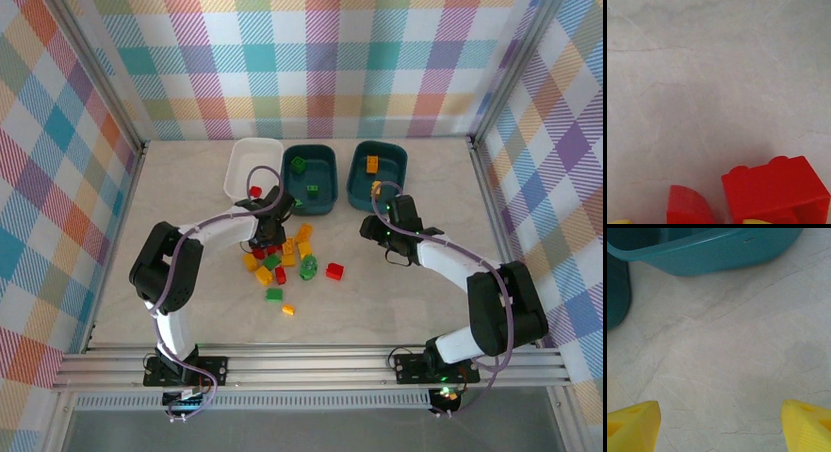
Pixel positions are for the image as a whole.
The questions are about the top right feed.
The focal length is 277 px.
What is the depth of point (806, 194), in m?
0.090
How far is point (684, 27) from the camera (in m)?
0.115
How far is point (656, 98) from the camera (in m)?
0.118
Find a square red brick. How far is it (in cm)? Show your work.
Position in the image: (775, 192)
Opposite edges: (727, 202), (830, 194)
Size in pixels = sqrt((830 - 727)**2 + (202 - 194)**2) = 103 px
True size ~ 3.3 cm
Distance = focal length * true size / size in pixels = 277 * 3.3 / 103 = 8.9 cm
